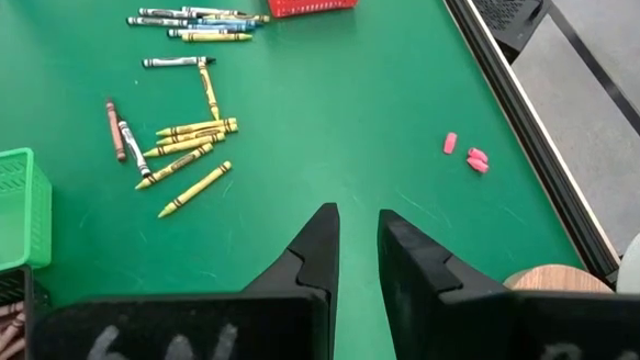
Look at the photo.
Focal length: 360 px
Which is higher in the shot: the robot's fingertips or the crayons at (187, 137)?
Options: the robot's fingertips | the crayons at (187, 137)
the crayons at (187, 137)
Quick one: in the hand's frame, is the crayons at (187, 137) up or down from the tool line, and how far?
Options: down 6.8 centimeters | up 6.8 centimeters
down 6.8 centimeters
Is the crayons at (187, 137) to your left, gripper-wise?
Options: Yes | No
Yes
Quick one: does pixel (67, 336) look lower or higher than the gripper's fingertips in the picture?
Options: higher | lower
lower
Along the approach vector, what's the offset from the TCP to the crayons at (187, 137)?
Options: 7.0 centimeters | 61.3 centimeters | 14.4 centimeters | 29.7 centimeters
29.7 centimeters
